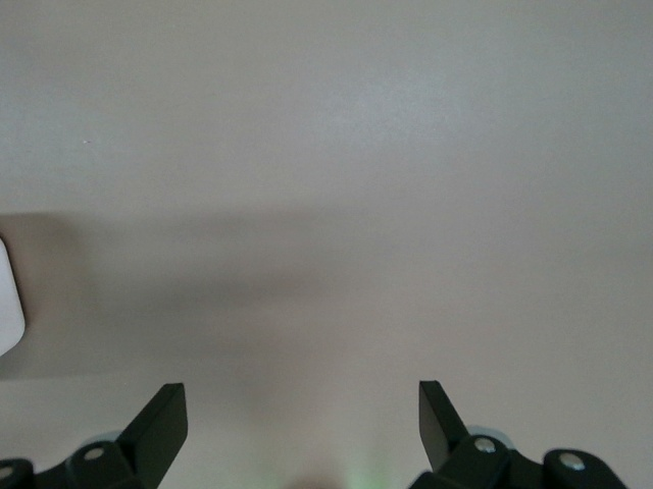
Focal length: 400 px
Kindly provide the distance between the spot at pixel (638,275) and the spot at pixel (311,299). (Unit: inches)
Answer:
18.8 inches
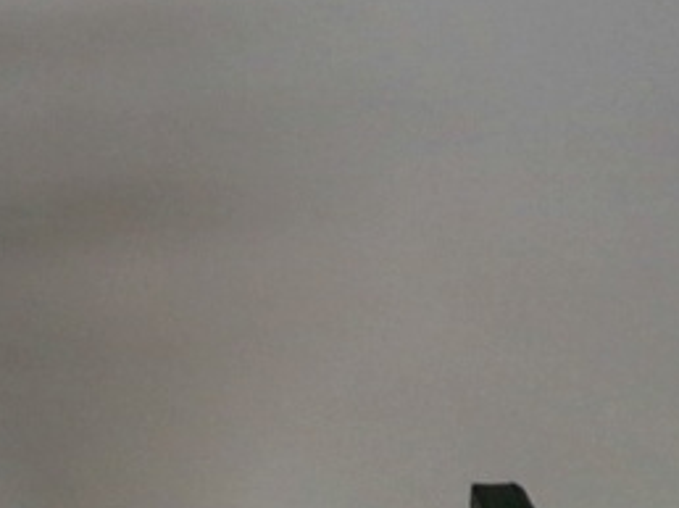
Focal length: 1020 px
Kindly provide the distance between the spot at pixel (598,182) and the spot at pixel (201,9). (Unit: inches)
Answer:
9.5 inches
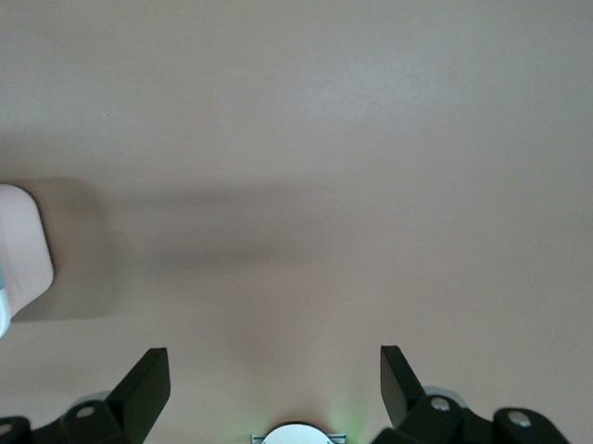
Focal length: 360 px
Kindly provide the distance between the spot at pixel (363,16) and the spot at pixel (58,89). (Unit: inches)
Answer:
18.7 inches
